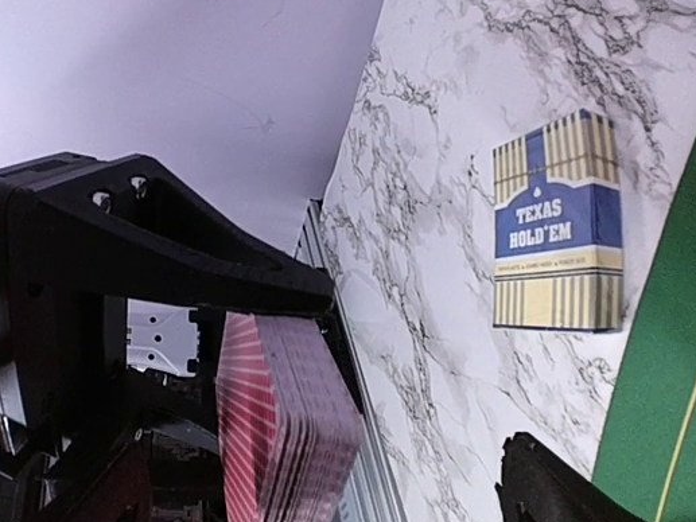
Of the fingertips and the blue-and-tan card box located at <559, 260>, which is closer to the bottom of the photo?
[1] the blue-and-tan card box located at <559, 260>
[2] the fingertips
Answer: 2
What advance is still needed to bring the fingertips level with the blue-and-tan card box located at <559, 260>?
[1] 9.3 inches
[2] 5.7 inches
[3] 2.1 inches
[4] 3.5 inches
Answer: 4
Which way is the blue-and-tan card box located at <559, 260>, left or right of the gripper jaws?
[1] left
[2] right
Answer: 2
